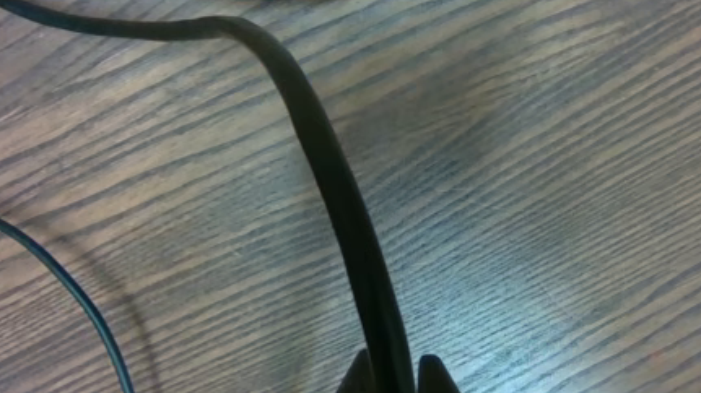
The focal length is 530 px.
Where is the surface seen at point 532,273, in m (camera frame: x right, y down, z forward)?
(0.070, 0.030, 0.196)

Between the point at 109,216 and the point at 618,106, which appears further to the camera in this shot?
the point at 109,216

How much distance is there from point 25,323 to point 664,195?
9.58 inches

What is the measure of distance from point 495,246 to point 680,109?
3.23 inches

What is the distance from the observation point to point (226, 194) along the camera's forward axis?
0.192 meters

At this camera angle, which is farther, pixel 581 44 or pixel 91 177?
pixel 91 177

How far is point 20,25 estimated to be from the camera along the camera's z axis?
179 mm

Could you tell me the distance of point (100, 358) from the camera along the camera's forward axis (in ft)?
0.705

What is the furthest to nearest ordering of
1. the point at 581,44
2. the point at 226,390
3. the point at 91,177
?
1. the point at 226,390
2. the point at 91,177
3. the point at 581,44

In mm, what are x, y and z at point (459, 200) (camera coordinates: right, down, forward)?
(40, 1, 188)

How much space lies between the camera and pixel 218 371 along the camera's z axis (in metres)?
0.214

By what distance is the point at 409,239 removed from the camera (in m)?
0.194

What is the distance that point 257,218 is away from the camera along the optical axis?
19.4 centimetres

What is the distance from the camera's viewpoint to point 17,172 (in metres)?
0.194

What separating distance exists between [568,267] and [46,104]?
0.193 meters

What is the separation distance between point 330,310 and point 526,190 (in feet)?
0.283

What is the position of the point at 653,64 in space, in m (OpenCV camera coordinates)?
(0.104, -0.046, 0.170)

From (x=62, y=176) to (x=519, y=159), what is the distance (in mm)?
159

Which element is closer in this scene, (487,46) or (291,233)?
(487,46)

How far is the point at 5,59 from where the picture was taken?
18.3cm

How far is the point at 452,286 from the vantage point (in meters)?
0.199

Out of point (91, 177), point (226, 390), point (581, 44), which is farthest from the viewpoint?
point (226, 390)

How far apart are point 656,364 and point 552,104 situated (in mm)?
120
